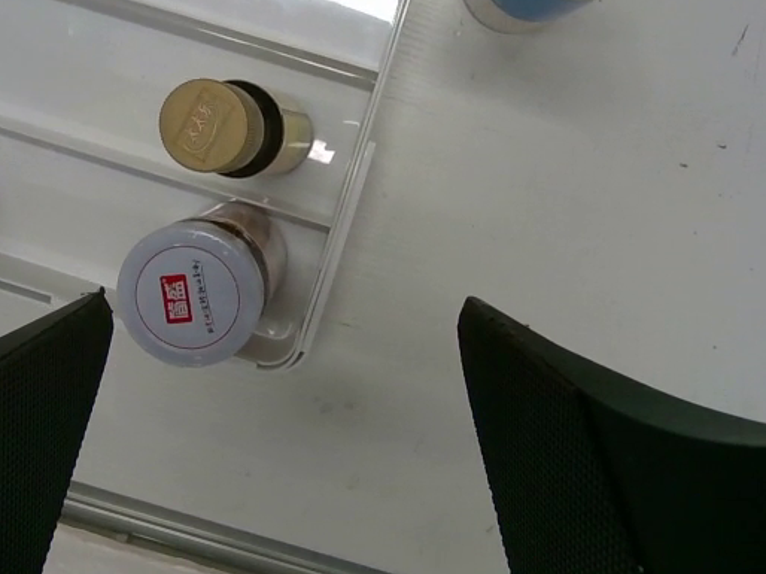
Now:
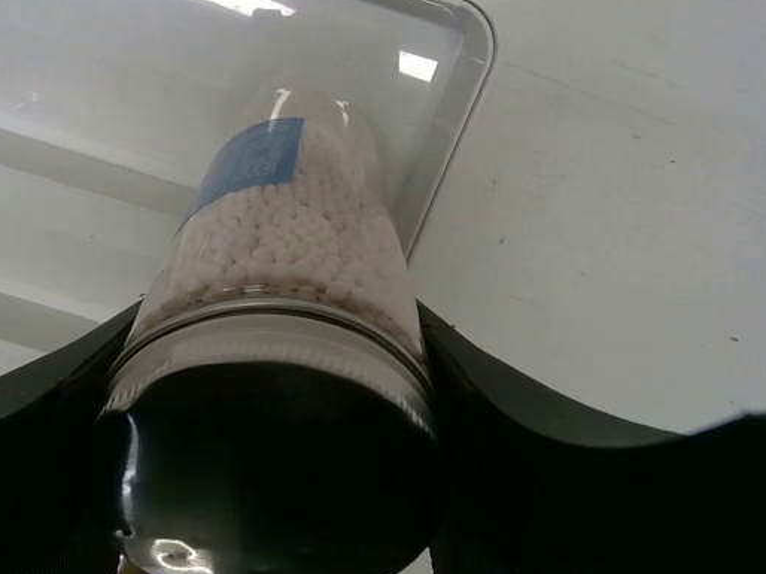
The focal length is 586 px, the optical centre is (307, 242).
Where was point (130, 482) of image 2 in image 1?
moved
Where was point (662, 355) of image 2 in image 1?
[624, 183]
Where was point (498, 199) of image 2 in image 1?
[466, 36]
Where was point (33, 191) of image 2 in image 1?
[100, 39]
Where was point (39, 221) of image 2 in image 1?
[102, 65]
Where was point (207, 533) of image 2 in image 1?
moved
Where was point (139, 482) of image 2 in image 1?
moved
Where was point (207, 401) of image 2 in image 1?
moved
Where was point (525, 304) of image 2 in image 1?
[498, 134]
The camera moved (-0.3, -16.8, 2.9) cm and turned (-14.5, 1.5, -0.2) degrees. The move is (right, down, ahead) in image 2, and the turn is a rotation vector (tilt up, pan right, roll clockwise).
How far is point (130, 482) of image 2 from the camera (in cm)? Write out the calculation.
Same point in image 1: it moved, so can't triangulate
Depth ≈ 8.6 cm
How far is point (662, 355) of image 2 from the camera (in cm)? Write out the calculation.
Same point in image 1: (624, 183)
Lens distortion: small
Corrected for the turn = (624, 183) rotated by (14.5, -1.5, 0.2) degrees = (623, 29)
Shift in y = 29 - 355 = -326 px
Pixels from centre = 29 - 242 = -213 px
Depth = (focal length × move down - pixels from centre × move ahead) / shift = (586 × (-16.8) - (-213) × 2.9) / (-326) = (-9844.8 - (-617.7)) / (-326) = -9227.1 / (-326) = 28.3 cm
